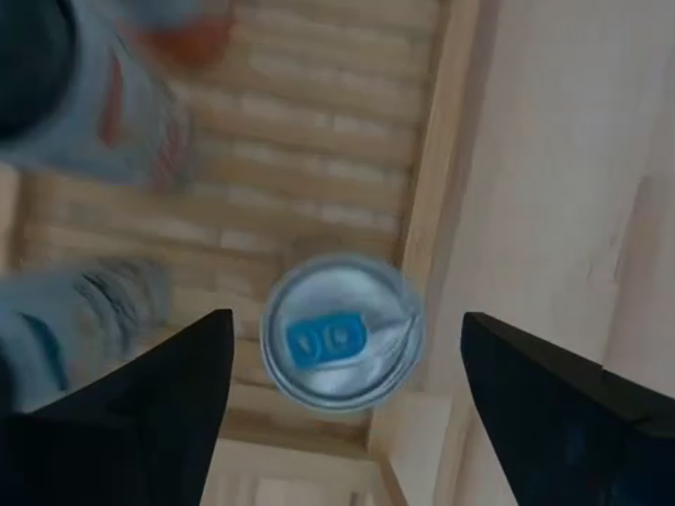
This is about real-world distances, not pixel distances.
Going straight from the spot at (485, 132) to the spot at (82, 273) covers 9 inches.
Measured from the camera, the spot at (99, 367) is 6 inches away.
The camera sees the spot at (243, 138) at a depth of 11 inches.
Comparing how far the spot at (82, 273) and the spot at (288, 449) are from the camera, the nearer is the spot at (82, 273).
The estimated depth of the spot at (227, 446) from the camera is 10 inches.
Relative to the camera, the spot at (395, 214) sits at a depth of 11 inches.
From the spot at (395, 214) to the spot at (243, 138) it is 4 inches.
